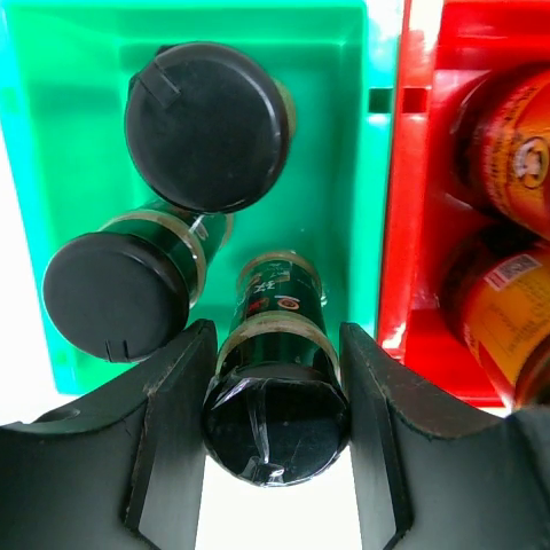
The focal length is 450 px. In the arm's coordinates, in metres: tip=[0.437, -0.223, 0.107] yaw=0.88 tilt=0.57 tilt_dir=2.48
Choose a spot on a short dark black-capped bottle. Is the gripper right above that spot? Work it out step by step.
Short dark black-capped bottle: at (276, 411)
Spot straight below the gripper: (281, 330)
Gap right in the image ≈ 0.000 m
Gap up in the image ≈ -0.008 m
Image right, in the arm's axes = (cos(yaw), sin(yaw)) = (cos(0.88), sin(0.88)) = (0.637, 0.771)
Image up, in the arm's axes = (-sin(yaw), cos(yaw)) = (-0.771, 0.637)
Move = gap right × image right + gap up × image up = 0.000 × (0.637, 0.771) + (-0.008) × (-0.771, 0.637) = (0.006, -0.005) m
New position = tip + move = (0.437, -0.223) + (0.006, -0.005) = (0.443, -0.228) m
Distance to move = √(0.006² + (-0.005)²) = 0.008 m
Lined up (within 0.02 m)? 0.008 < 0.02, so yes
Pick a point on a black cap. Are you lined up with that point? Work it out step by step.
Black cap: at (207, 131)
Spot straight below the gripper: (281, 330)
Gap right in the image ≈ -0.015 m
Gap up in the image ≈ 0.063 m
Image right, in the arm's axes = (cos(yaw), sin(yaw)) = (cos(0.88), sin(0.88)) = (0.637, 0.771)
Image up, in the arm's axes = (-sin(yaw), cos(yaw)) = (-0.771, 0.637)
Move = gap right × image right + gap up × image up = -0.015 × (0.637, 0.771) + 0.063 × (-0.771, 0.637) = (-0.058, 0.029) m
New position = tip + move = (0.437, -0.223) + (-0.058, 0.029) = (0.379, -0.194) m
Distance to move = √((-0.058)² + 0.029²) = 0.065 m
Lined up (within 0.02 m)? 0.065 ≥ 0.02, so no
